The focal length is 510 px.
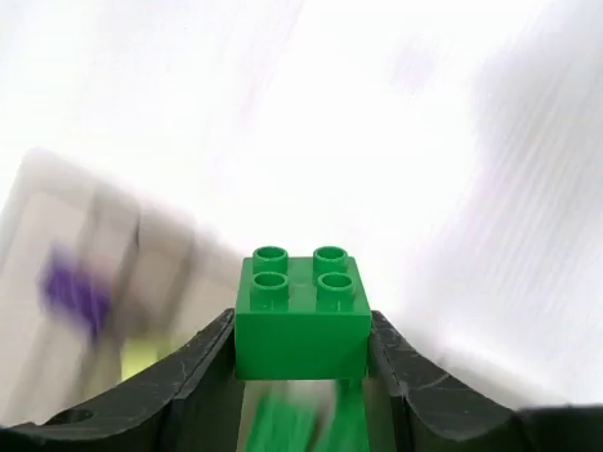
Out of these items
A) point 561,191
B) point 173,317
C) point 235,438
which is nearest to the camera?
point 235,438

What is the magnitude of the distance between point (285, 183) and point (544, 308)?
0.152 metres

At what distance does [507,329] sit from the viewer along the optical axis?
25.1 centimetres

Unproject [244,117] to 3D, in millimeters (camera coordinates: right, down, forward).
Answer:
(-33, -62, 296)

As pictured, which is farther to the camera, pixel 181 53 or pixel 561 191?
pixel 181 53

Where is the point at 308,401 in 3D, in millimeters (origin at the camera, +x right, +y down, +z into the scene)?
(4, 97, 271)

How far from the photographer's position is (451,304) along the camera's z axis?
0.850 ft

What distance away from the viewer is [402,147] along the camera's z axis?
0.271 meters

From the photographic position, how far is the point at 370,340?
0.115 metres

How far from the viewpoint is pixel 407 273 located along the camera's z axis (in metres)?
0.266

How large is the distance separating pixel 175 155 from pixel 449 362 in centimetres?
19.6

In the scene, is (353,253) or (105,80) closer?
(353,253)

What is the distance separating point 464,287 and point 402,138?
85 mm

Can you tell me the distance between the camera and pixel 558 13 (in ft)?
0.829

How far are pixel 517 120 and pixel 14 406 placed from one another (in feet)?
1.164

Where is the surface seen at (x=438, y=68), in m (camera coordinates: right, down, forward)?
(0.072, -0.082, 0.267)

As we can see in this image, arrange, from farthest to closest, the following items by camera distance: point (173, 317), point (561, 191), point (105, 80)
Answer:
1. point (105, 80)
2. point (173, 317)
3. point (561, 191)

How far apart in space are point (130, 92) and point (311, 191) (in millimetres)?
131

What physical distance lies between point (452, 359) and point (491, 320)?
0.029 metres

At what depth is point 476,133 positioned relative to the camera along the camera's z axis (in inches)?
10.25

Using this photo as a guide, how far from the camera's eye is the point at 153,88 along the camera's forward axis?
0.314 meters

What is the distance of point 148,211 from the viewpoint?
0.310m
